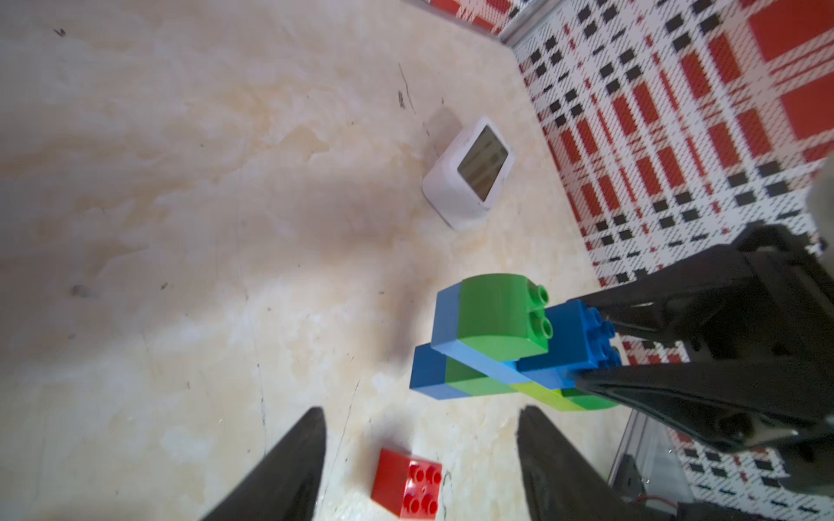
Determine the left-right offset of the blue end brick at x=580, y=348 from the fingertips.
Right by 0.08m

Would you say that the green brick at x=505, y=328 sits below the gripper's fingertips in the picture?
No

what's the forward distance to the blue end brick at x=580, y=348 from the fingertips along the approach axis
0.04m

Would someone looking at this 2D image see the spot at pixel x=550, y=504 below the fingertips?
Yes

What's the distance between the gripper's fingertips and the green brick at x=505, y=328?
0.06m

